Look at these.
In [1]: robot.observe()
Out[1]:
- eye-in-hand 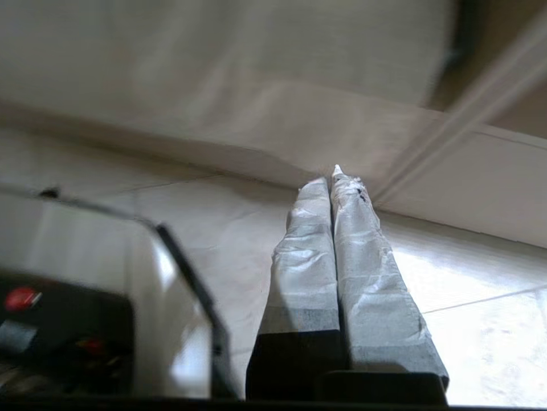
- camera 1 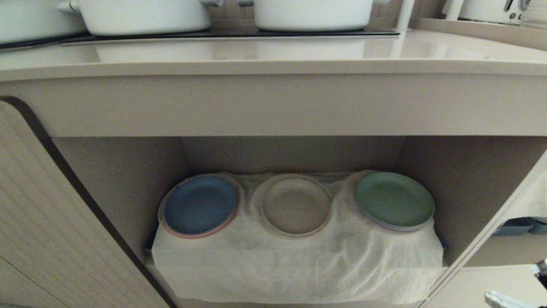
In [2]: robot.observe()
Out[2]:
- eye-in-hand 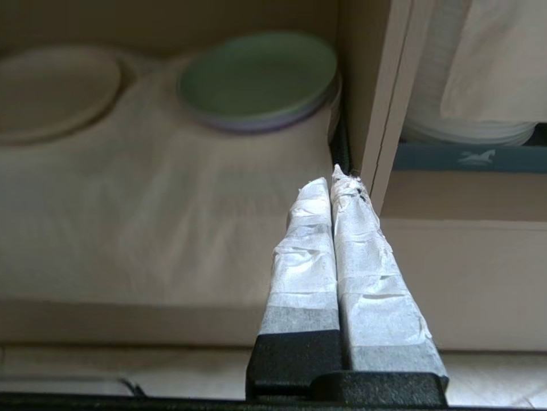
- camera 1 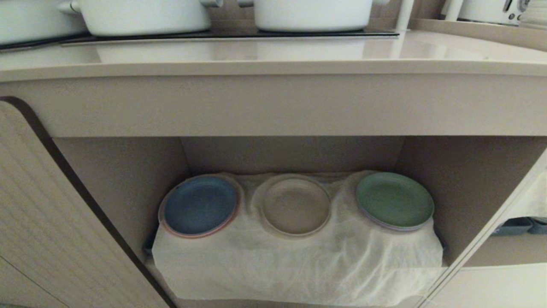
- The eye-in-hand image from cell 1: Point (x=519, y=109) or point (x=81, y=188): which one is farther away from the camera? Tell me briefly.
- Point (x=81, y=188) is the farther one.
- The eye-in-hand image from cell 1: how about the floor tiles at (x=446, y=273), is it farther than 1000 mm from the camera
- No.
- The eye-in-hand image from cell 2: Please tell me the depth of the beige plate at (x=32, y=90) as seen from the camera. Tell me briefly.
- Its depth is about 486 mm.
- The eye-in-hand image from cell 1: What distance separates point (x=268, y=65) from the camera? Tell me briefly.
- 274 mm.
